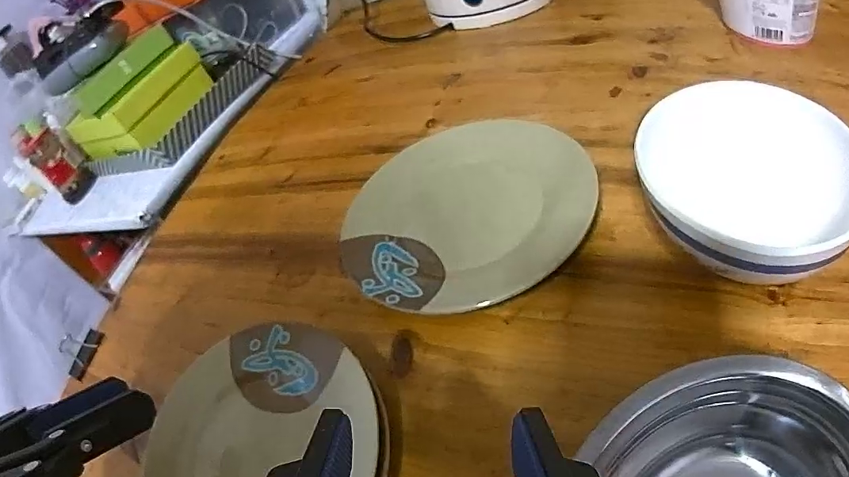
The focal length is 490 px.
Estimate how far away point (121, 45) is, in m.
0.519
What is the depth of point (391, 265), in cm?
26.5
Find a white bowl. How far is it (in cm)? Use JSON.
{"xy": [751, 173], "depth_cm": 19.1}
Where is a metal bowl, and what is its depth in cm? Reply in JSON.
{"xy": [734, 445], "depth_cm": 15.0}
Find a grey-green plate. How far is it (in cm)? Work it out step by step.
Position in the image: (469, 217)
Edge pixels: (344, 269), (593, 165)
Size in the image = √((593 − 344)² + (269 − 165)²) = 270 px
True size ≈ 14.9 cm
Distance = focal length × true size ÷ size in the image = 490 × 14.9 ÷ 270 = 27.0 cm
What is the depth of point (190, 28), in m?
0.571
